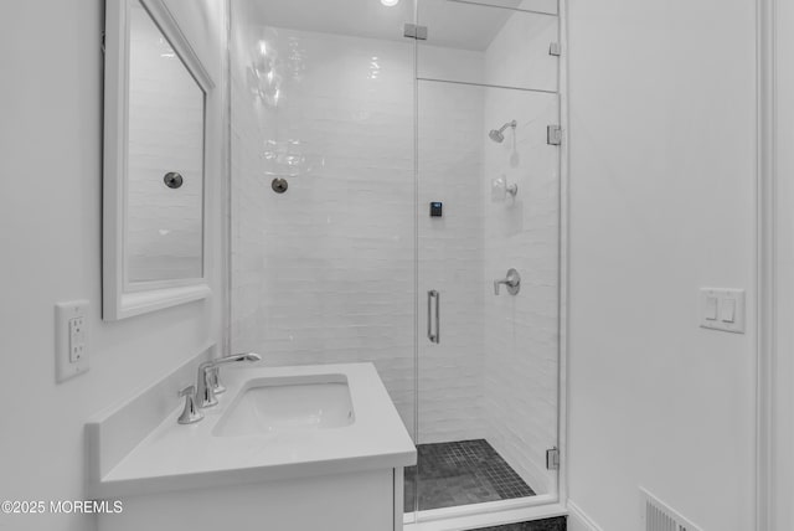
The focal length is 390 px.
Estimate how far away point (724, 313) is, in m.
1.079
